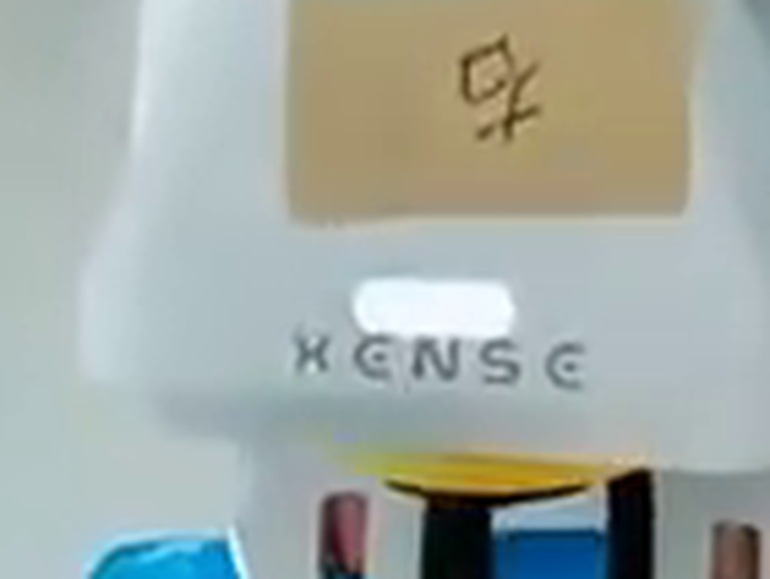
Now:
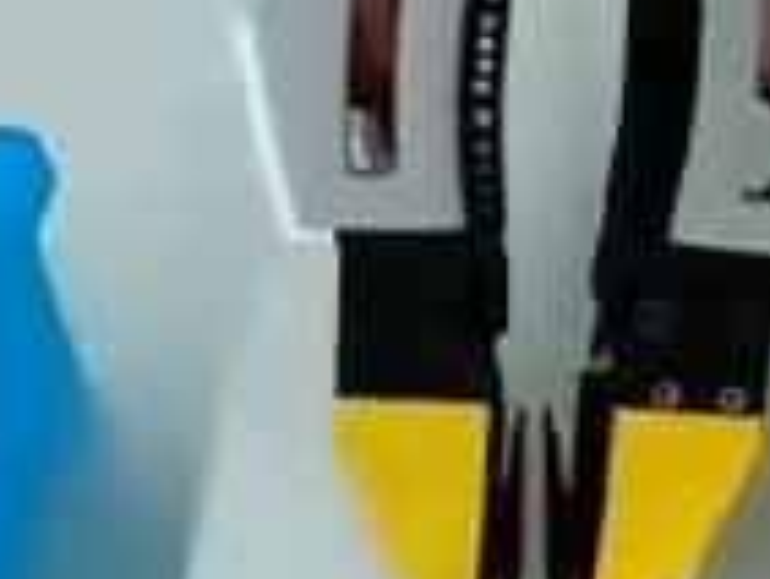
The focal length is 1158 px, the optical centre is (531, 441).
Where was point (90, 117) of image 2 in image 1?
hidden
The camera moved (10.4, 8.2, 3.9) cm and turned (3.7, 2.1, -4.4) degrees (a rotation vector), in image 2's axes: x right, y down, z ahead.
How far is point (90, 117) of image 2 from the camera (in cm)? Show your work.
Match in image 1: hidden, so can't triangulate
Depth ~ 25.3 cm
